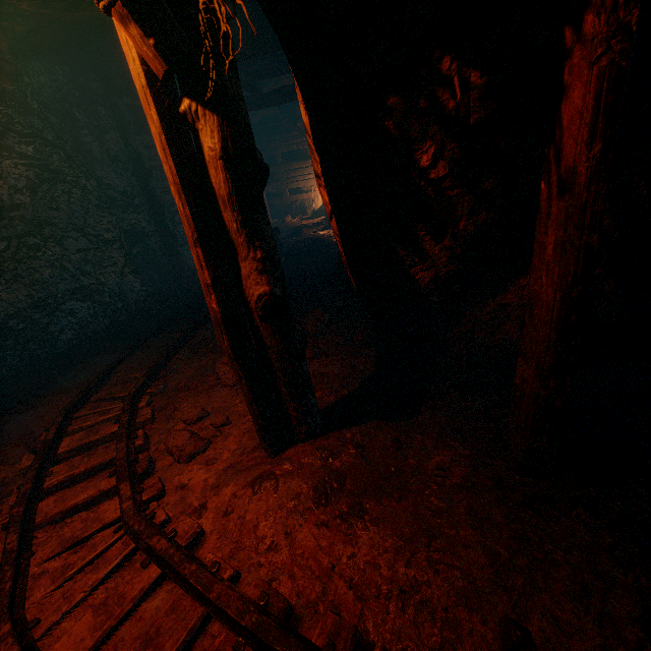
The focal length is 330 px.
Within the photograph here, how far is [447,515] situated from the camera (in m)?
2.05

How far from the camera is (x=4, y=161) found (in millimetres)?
4895

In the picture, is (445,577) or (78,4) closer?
(445,577)

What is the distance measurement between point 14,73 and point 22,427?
16.7 feet

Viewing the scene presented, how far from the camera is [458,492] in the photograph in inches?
86.4

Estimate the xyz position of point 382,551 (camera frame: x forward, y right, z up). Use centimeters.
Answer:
(194, 34, -135)

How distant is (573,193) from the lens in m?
1.40

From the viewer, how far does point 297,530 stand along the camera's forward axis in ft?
7.11

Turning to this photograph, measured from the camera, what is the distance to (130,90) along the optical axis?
6.70 meters

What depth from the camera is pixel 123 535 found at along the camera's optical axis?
228cm

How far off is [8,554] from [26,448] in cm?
179

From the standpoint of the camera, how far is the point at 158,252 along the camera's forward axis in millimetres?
7844

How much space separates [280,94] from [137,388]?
8.13 meters

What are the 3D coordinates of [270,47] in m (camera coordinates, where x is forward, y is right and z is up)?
(5.98, -1.02, 5.11)

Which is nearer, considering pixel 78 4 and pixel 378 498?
pixel 378 498

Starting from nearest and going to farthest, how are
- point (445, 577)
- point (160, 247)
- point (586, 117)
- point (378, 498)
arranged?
point (586, 117) → point (445, 577) → point (378, 498) → point (160, 247)

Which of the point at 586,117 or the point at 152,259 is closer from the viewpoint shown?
the point at 586,117

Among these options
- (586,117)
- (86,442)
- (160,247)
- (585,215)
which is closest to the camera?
(586,117)

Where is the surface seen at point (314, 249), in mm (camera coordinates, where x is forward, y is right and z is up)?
(9070, -298, 2112)

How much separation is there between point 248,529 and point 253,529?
38 mm

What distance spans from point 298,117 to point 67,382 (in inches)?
515

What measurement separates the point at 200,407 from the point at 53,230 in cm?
475

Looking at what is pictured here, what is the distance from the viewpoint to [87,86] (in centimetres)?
644
